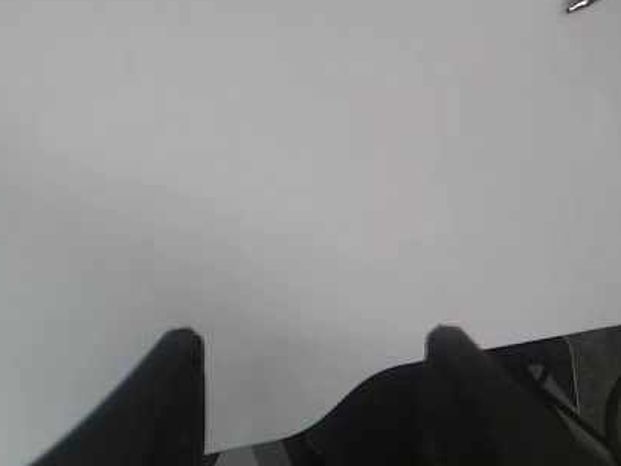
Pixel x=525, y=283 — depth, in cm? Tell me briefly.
From the viewpoint of this photo, pixel x=525, y=283 is 39.5 cm away.
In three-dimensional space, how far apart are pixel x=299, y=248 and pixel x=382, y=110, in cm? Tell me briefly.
From pixel x=299, y=248 to pixel x=382, y=110 it is 8.0 cm.
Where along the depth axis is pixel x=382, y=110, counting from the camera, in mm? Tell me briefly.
The camera sees pixel x=382, y=110 at a depth of 373 mm.
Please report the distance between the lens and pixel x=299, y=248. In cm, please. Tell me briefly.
Pixel x=299, y=248 lies at roughly 37.1 cm from the camera.
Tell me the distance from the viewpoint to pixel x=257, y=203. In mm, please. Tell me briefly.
The estimated depth of pixel x=257, y=203 from the camera is 365 mm.
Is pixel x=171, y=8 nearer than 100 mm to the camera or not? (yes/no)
no
